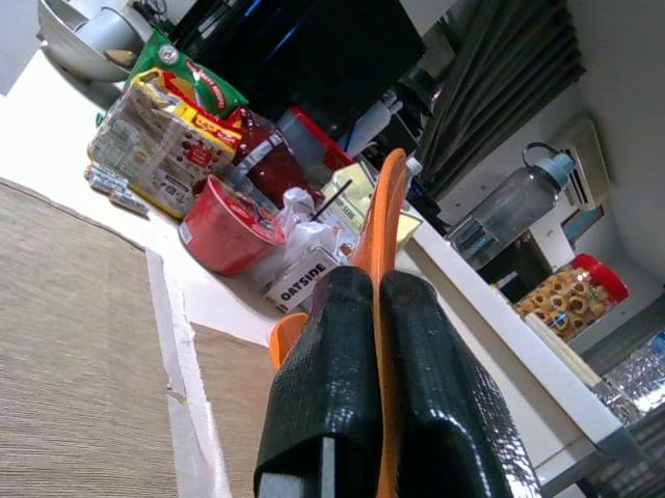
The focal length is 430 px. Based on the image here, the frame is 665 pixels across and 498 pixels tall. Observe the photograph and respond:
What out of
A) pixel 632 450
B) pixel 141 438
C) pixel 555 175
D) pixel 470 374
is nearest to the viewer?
pixel 470 374

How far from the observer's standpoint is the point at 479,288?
25.12 inches

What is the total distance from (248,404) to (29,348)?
0.202 metres

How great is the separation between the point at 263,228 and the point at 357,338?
51.0 centimetres

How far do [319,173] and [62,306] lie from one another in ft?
1.609

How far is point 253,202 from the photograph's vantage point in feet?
2.023

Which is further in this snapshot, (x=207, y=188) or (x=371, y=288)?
(x=207, y=188)

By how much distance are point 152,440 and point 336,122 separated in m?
0.655

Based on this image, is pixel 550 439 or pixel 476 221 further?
pixel 476 221

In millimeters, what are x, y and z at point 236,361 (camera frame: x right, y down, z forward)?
(-105, 122, 451)

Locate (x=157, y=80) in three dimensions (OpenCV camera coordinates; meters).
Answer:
(-0.222, -0.210, 0.529)

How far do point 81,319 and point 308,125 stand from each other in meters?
0.489

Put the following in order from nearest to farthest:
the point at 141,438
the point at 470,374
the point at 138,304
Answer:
the point at 470,374, the point at 141,438, the point at 138,304

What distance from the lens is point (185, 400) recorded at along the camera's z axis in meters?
0.354

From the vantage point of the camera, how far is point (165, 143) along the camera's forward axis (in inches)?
21.21

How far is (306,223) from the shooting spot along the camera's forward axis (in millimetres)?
588

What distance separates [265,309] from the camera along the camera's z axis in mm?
599

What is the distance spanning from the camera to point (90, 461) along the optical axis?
25.5 cm

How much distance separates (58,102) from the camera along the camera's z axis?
0.585 meters

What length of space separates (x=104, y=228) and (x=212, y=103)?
0.273 m

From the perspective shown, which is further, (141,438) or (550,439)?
(550,439)

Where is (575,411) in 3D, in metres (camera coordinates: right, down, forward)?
(0.283, 0.194, 0.494)

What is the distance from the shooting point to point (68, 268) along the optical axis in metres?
0.357
